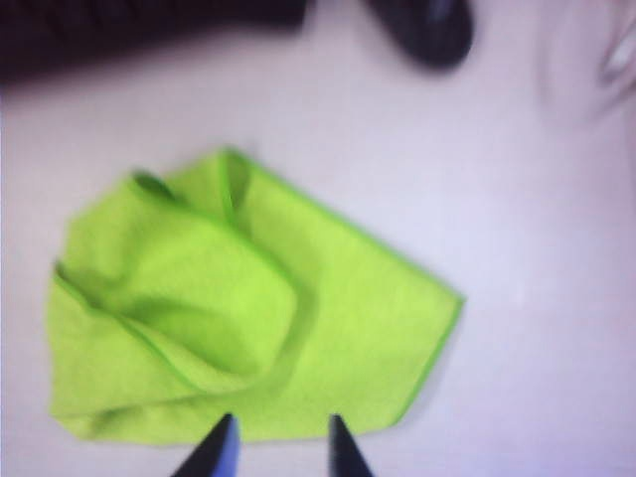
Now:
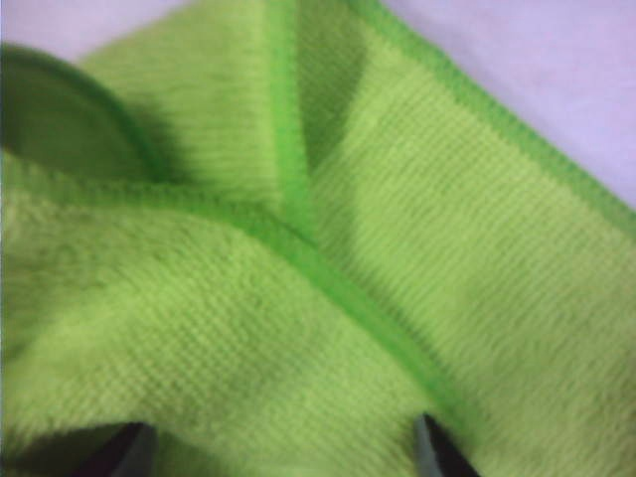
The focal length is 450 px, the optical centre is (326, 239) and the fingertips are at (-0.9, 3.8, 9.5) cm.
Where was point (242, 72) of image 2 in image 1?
[210, 179]
